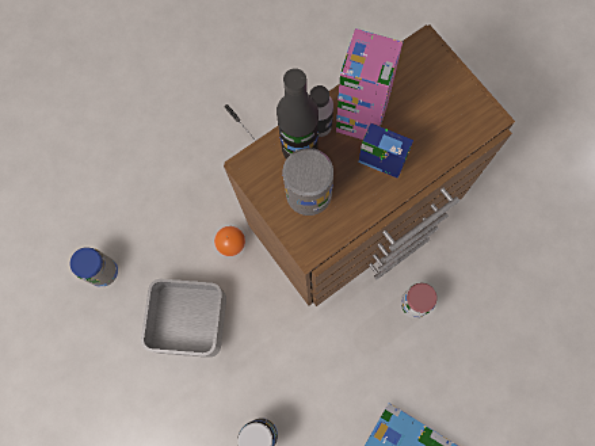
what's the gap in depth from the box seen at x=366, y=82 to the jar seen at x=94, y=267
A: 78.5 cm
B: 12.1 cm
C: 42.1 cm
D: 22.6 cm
C
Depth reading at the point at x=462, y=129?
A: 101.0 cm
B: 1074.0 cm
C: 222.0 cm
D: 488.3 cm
A
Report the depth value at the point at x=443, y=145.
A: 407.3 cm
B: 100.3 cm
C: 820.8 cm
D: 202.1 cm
B
